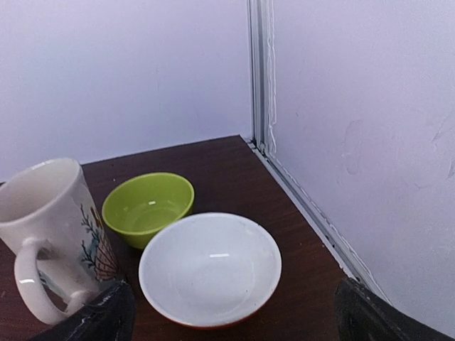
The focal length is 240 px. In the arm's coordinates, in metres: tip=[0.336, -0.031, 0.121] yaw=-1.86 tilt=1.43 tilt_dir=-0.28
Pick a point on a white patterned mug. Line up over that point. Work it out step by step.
White patterned mug: at (51, 226)
Spot straight below the gripper: below the picture
Gap right in the picture: about -0.120 m
Gap up in the picture: about 0.037 m
Picture right, in the arm's axes = (cos(yaw), sin(yaw)) = (cos(-1.86), sin(-1.86)) = (-0.285, -0.958)
Picture up, in the arm's axes = (-sin(yaw), cos(yaw)) = (0.958, -0.285)
Move = gap right * picture right + gap up * picture up = -0.120 * (-0.285, -0.958) + 0.037 * (0.958, -0.285) = (0.070, 0.104) m
Target = tip + move = (0.336, -0.031) + (0.070, 0.104) = (0.406, 0.073) m
Length of the move = sqrt(0.070^2 + 0.104^2) = 0.125 m
Already lined up (within 0.02 m)? 0.125 >= 0.02, so no
